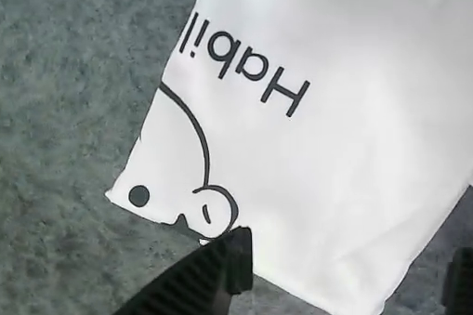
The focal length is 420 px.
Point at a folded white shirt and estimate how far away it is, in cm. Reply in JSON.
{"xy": [349, 107], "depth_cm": 21.2}
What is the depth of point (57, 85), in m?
0.243
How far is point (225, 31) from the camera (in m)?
0.211
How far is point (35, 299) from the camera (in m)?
0.294
